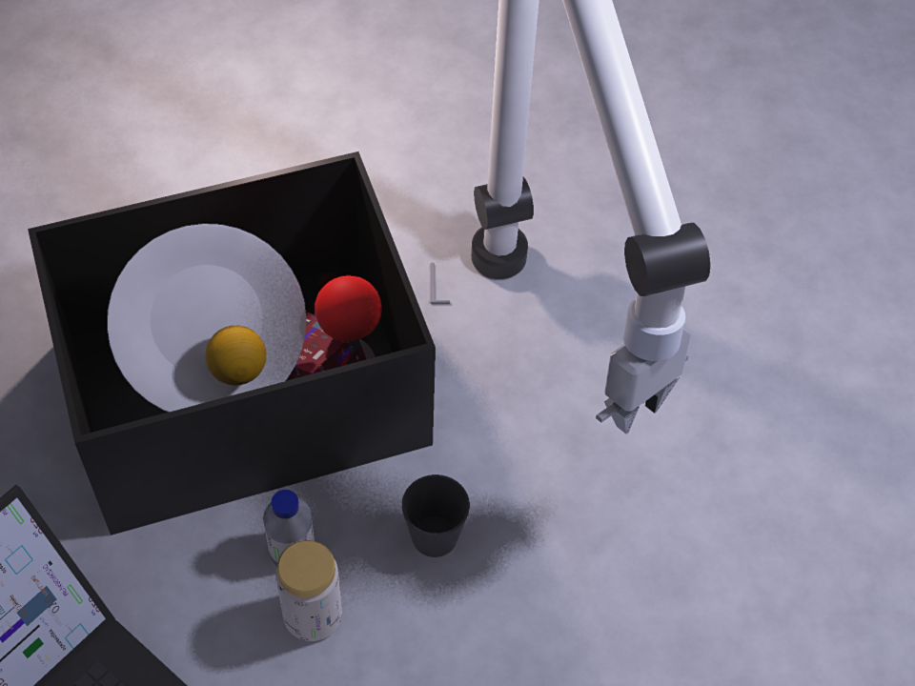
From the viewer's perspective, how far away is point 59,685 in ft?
5.193

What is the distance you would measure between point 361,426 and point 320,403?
0.287 ft

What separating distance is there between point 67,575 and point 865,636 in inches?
35.56

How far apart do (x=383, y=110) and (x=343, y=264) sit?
11.48 inches

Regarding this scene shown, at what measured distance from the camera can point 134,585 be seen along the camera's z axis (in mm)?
1664

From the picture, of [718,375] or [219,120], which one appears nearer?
[718,375]

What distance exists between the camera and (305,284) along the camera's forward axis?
6.245 ft

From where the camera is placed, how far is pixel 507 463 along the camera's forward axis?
1766 millimetres

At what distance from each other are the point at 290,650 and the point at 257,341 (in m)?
0.351

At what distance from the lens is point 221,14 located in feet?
7.154

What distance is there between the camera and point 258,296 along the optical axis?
1.682m

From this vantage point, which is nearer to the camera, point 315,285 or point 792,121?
point 315,285

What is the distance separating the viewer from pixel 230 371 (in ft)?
5.311

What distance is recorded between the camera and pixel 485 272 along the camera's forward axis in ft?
6.270

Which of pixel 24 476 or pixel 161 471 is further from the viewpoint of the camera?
pixel 24 476

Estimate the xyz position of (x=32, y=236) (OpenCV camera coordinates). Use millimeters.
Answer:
(-491, -123, 1663)

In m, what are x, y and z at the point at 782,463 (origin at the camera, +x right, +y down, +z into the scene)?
(0.401, 0.149, 1.777)
